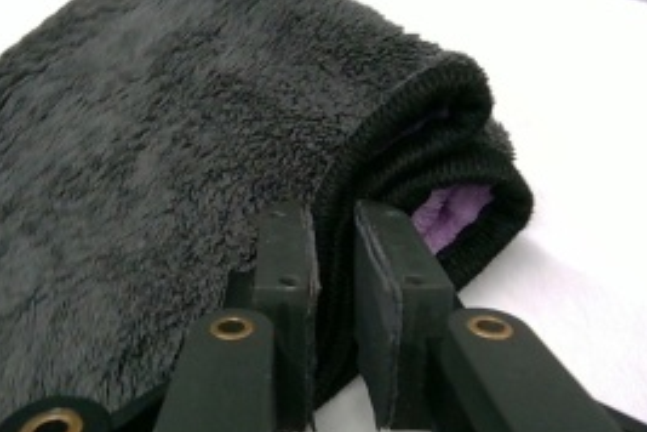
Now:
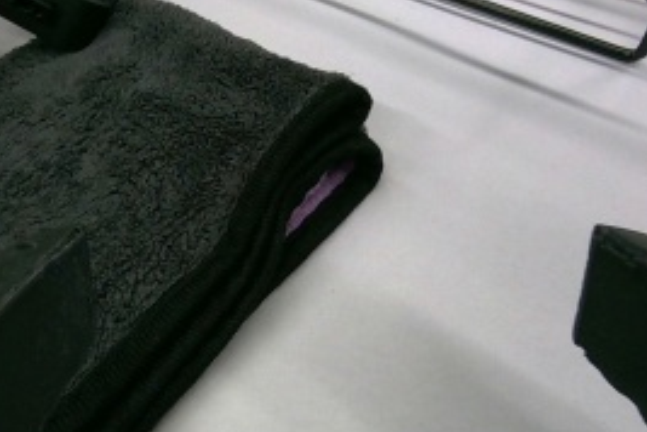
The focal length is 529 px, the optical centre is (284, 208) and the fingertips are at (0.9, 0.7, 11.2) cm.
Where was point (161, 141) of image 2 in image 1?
[234, 146]
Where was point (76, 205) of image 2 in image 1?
[123, 220]
